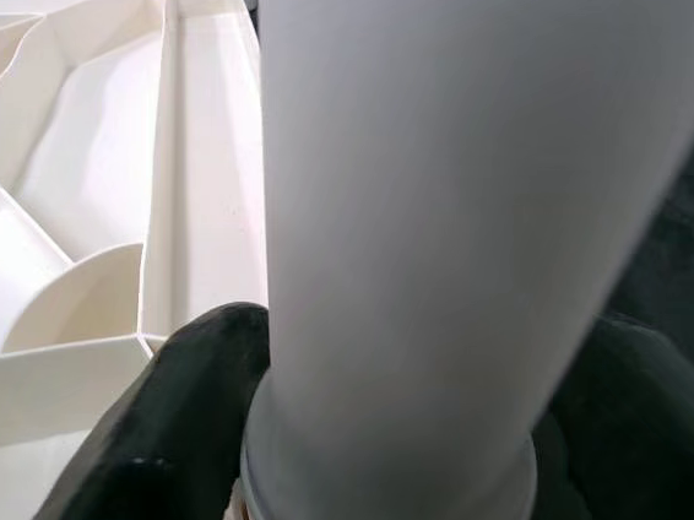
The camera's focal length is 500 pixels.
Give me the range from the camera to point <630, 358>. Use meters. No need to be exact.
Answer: 0.06
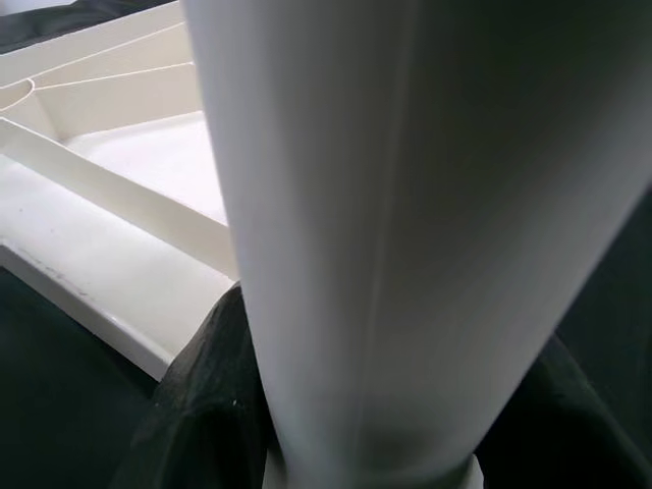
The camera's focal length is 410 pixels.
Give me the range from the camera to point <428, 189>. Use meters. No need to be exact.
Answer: 0.05
